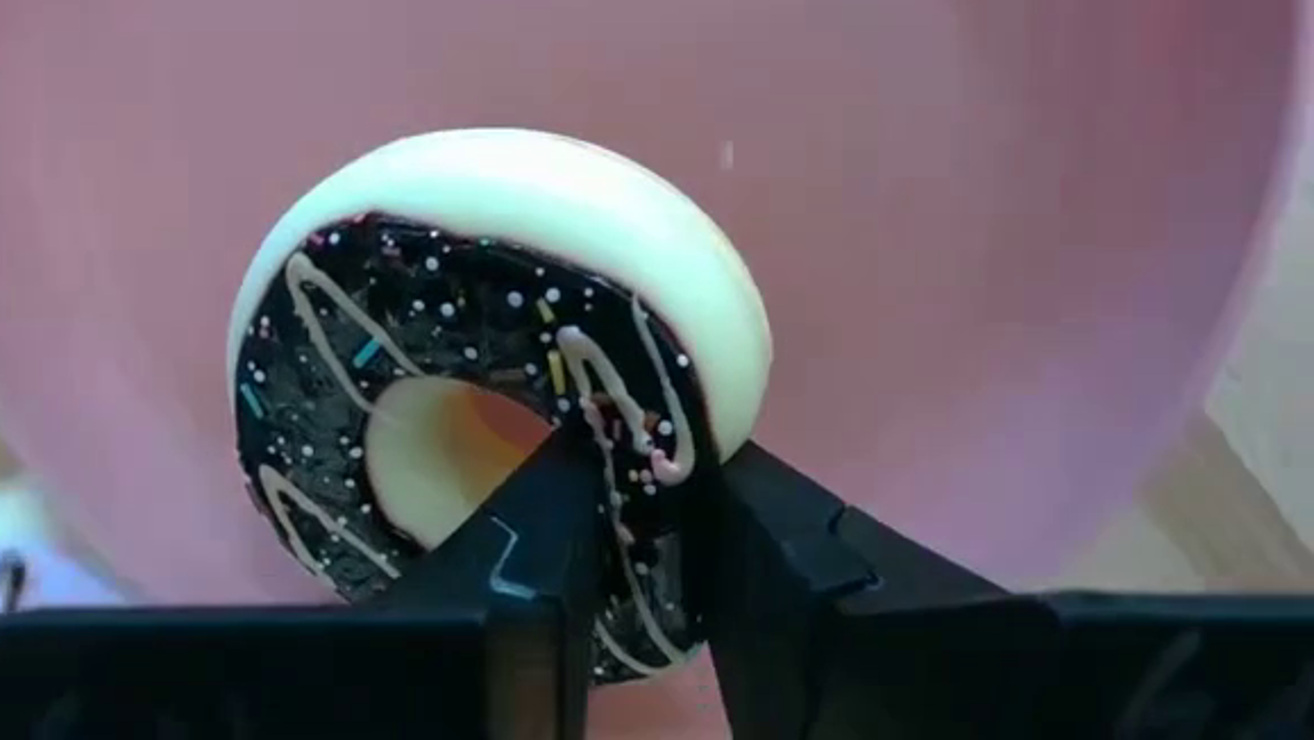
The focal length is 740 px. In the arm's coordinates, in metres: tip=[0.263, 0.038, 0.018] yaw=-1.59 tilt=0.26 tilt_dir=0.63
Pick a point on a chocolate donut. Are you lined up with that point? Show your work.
Chocolate donut: at (509, 366)
Spot straight below the gripper: (659, 457)
Offset right in the picture ≈ -0.016 m
Offset up in the picture ≈ 0.018 m
Picture right, in the arm's axes = (cos(yaw), sin(yaw)) = (cos(-1.59), sin(-1.59)) = (-0.019, -1.000)
Picture up, in the arm's axes = (-sin(yaw), cos(yaw)) = (1.000, -0.019)
Move = offset right * picture right + offset up * picture up = -0.016 * (-0.019, -1.000) + 0.018 * (1.000, -0.019) = (0.018, 0.016) m
Goal = tip + move = (0.263, 0.038) + (0.018, 0.016) = (0.281, 0.054) m
Length of the move = sqrt(0.018^2 + 0.016^2) = 0.024 m
Lined up (within 0.02 m)? 0.024 >= 0.02, so no
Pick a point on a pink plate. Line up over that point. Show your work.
Pink plate: at (997, 196)
Spot straight below the gripper: (659, 457)
Offset right in the picture ≈ 0.057 m
Offset up in the picture ≈ 0.039 m
Picture right, in the arm's axes = (cos(yaw), sin(yaw)) = (cos(-1.59), sin(-1.59)) = (-0.019, -1.000)
Picture up, in the arm's axes = (-sin(yaw), cos(yaw)) = (1.000, -0.019)
Move = offset right * picture right + offset up * picture up = 0.057 * (-0.019, -1.000) + 0.039 * (1.000, -0.019) = (0.038, -0.058) m
Goal = tip + move = (0.263, 0.038) + (0.038, -0.058) = (0.301, -0.020) m
Length of the move = sqrt(0.038^2 + (-0.058)^2) = 0.069 m
Lined up before the move (within 0.02 m)? 0.069 >= 0.02, so no
